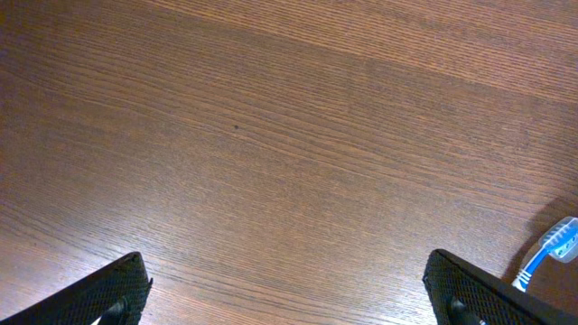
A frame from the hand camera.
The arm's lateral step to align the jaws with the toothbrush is 23.1 centimetres right.
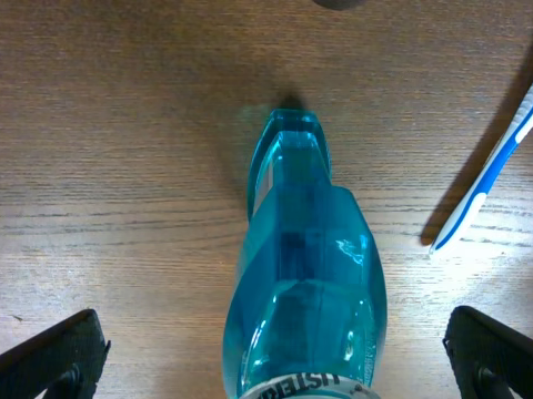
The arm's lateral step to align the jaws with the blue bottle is 0.7 centimetres right.
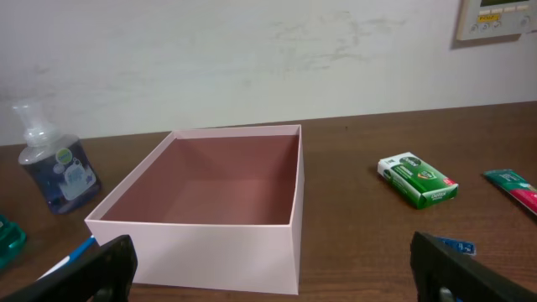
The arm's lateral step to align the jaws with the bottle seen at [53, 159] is 31.2 centimetres left.
